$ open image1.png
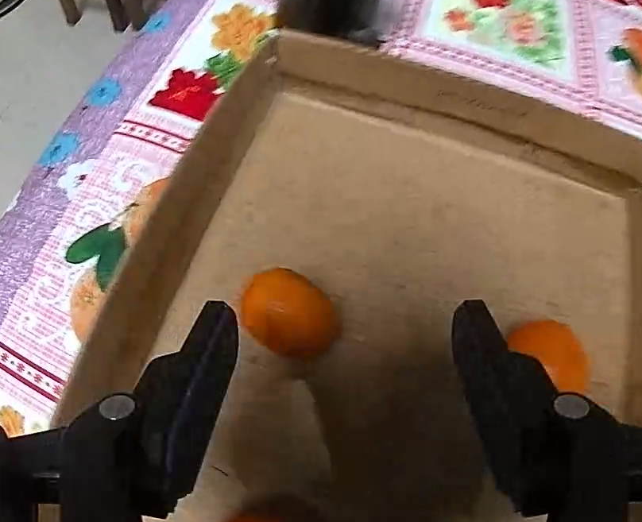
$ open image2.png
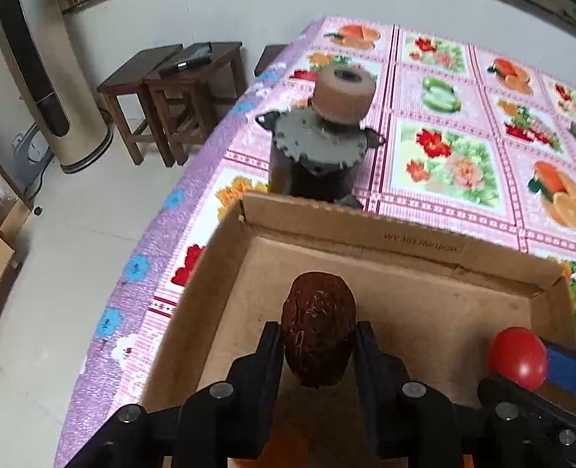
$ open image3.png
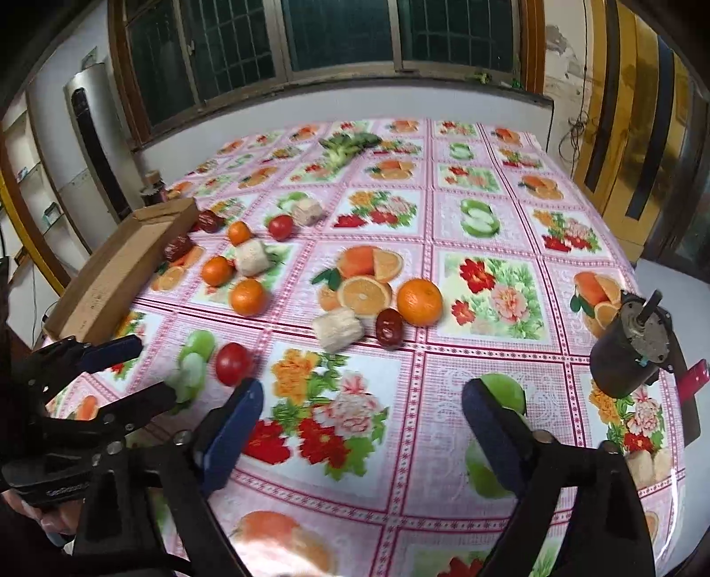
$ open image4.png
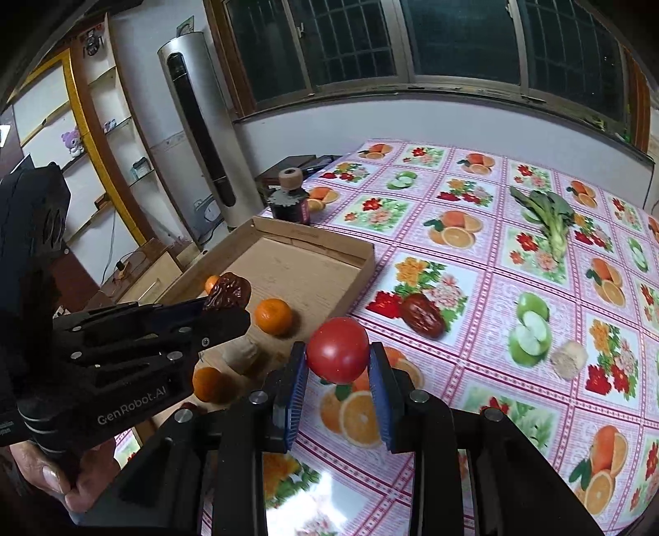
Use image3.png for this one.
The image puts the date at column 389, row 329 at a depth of 19.1 centimeters.
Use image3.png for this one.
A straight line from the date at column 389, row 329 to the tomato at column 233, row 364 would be 11.4 centimeters long.
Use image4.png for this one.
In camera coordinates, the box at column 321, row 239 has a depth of 30.1 centimeters.
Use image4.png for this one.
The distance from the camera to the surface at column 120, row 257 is 145.5 centimeters.
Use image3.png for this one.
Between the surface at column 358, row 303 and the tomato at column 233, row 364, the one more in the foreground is the tomato at column 233, row 364.
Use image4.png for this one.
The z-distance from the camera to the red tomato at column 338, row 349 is 10.7 centimeters.
